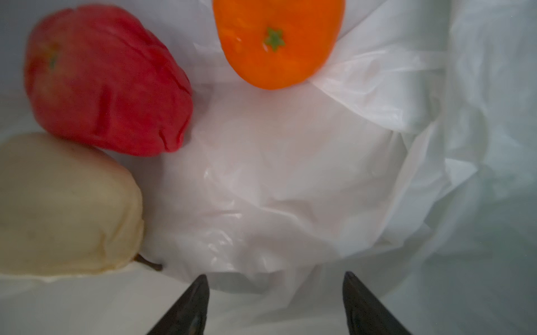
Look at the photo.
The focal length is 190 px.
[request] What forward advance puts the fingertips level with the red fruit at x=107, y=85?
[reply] The red fruit at x=107, y=85: 0.035 meters.
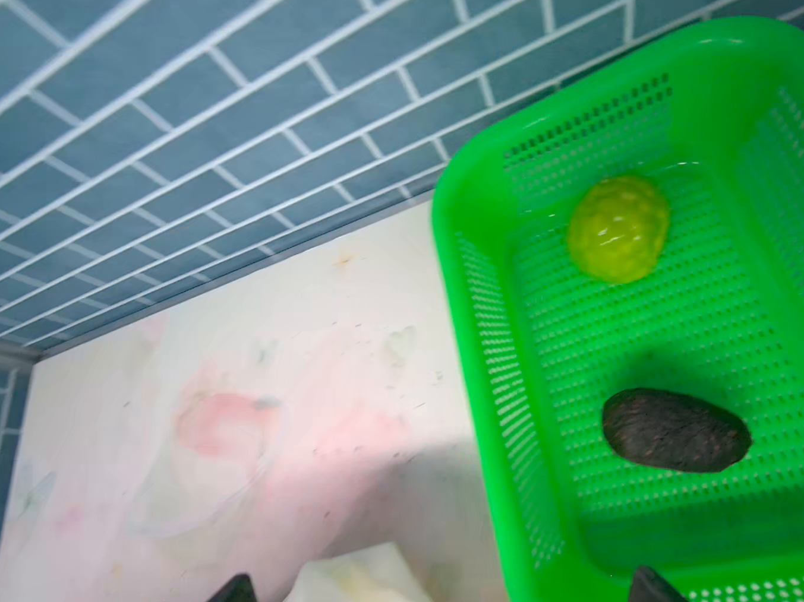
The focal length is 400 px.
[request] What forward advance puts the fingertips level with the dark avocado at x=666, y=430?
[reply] The dark avocado at x=666, y=430: 0.154 meters.
